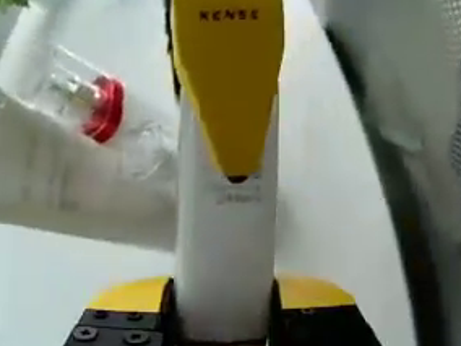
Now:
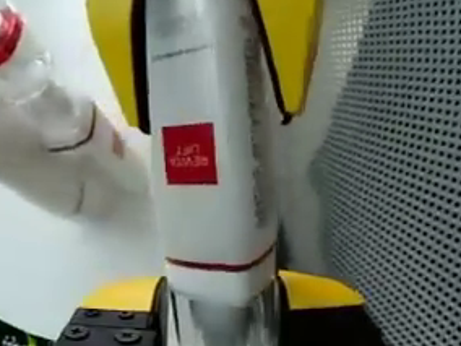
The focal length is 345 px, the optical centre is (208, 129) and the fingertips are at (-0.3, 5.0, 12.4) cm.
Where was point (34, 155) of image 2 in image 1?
[164, 217]
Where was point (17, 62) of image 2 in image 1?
[126, 132]
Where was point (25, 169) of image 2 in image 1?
[159, 231]
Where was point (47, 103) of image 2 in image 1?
[168, 171]
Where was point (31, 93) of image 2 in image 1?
[150, 167]
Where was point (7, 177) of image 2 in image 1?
[137, 241]
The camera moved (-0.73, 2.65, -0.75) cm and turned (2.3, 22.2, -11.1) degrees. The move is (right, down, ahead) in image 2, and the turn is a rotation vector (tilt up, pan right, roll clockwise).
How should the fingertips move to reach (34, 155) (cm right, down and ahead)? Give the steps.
Same point in image 1: (164, 217)
Lens distortion: large, but it has little effect on this depth
Without the rotation = (164, 217) rotated by (-2.3, -22.2, 11.1) degrees = (-9, 220)
Parallax in y = 220 - 155 = 65 px
Pixels from centre = 220 - 129 = 91 px
Depth = (focal length * move down - pixels from centre * move ahead) / parallax = (345 * 2.65 - 91 * (-0.75)) / 65 = (914.25 - (-68.25)) / 65 = 982.5 / 65 = 15.1 cm
Right of the camera ≈ -8.4 cm
Down from the camera ≈ 1.2 cm
From the fingertips = (right, down, depth) - fingertips = (-8.4, 1.2, 15.1) - (-0.3, 5.0, 12.4) = (-8.1, -3.8, 2.7) cm
Between the fingers? no
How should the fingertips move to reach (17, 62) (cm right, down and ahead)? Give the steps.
Same point in image 1: (126, 132)
Lens distortion: too large to triangulate
Estimated depth ≈ 15.6 cm
Right of the camera ≈ -9.9 cm
Down from the camera ≈ -3.4 cm
From the fingertips = (right, down, depth) - fingertips = (-9.9, -3.4, 15.6) - (-0.3, 5.0, 12.4) = (-9.6, -8.4, 3.2) cm
Between the fingers? no
